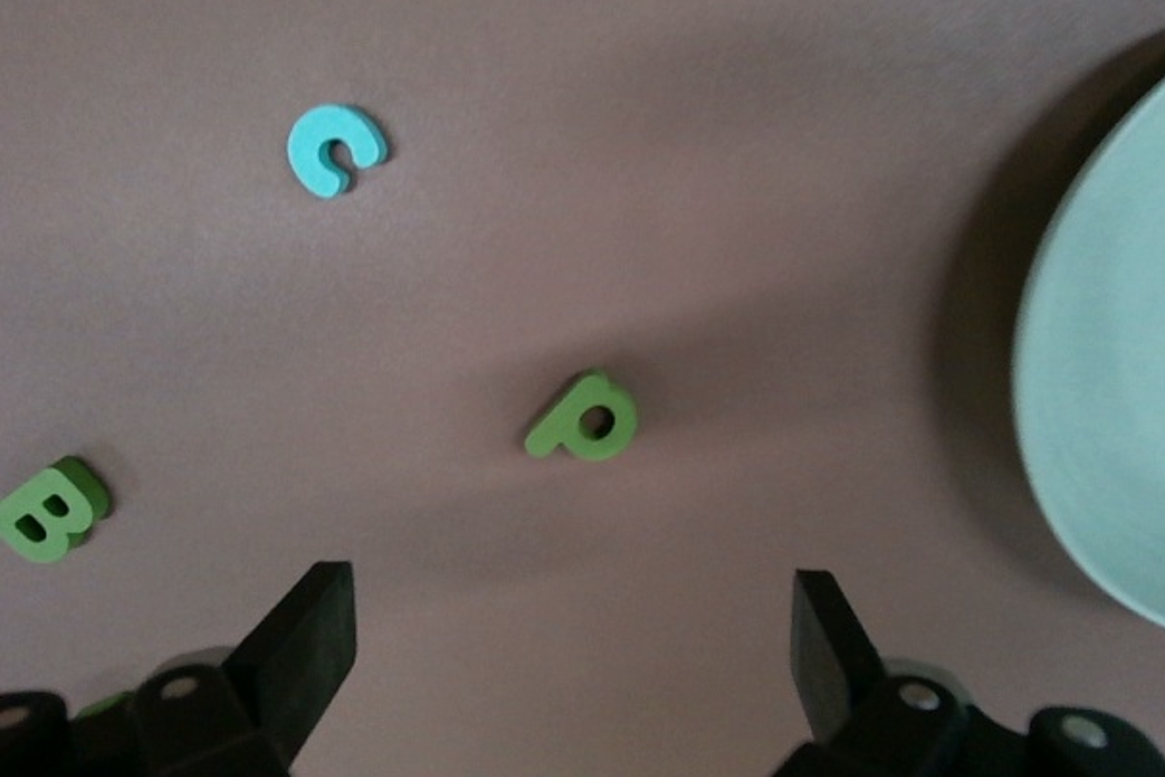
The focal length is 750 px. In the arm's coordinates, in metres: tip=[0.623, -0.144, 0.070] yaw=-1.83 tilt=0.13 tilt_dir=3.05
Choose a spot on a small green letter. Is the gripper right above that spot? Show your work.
Small green letter: pixel (566, 426)
Where the gripper would land: (583, 468)
Gap right in the image ≈ -0.005 m
Gap up in the image ≈ 0.018 m
Image right, in the arm's axes = (cos(yaw), sin(yaw)) = (cos(-1.83), sin(-1.83)) = (-0.256, -0.967)
Image up, in the arm's axes = (-sin(yaw), cos(yaw)) = (0.967, -0.256)
Move = gap right · image right + gap up · image up = -0.005 · (-0.256, -0.967) + 0.018 · (0.967, -0.256) = (0.019, 0.000) m
New position = tip + move = (0.623, -0.144) + (0.019, 0.000) = (0.642, -0.144) m
Length of the move = √(0.019² + 0.000²) = 0.019 m
Lined up (within 0.02 m)? 0.019 < 0.02, so yes
